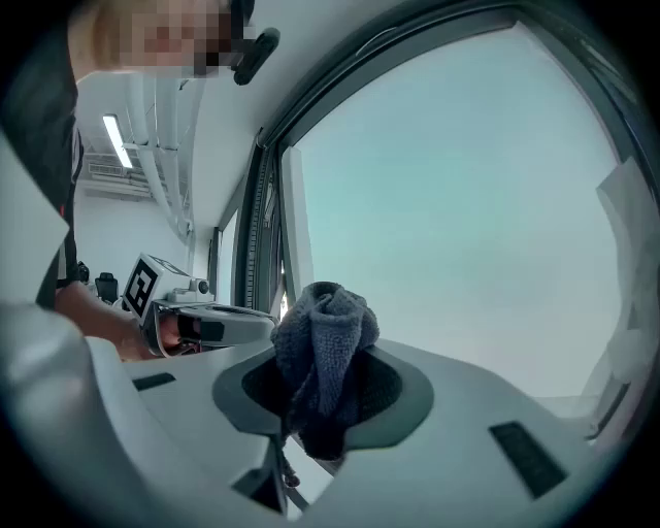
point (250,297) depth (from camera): 40.9 cm
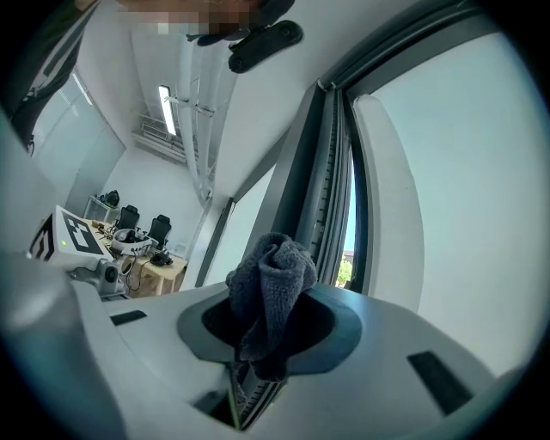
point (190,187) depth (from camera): 304.5 cm
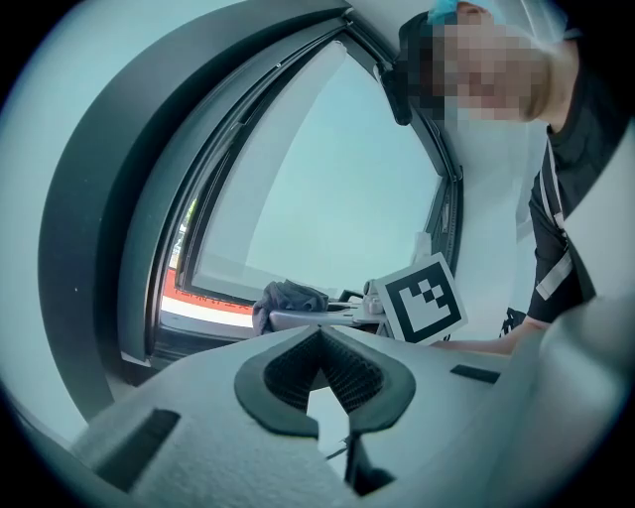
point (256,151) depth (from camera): 25.4 cm
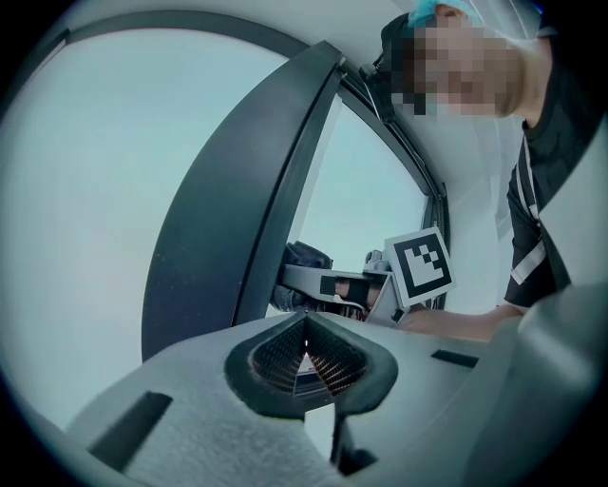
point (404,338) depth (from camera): 6.1 cm
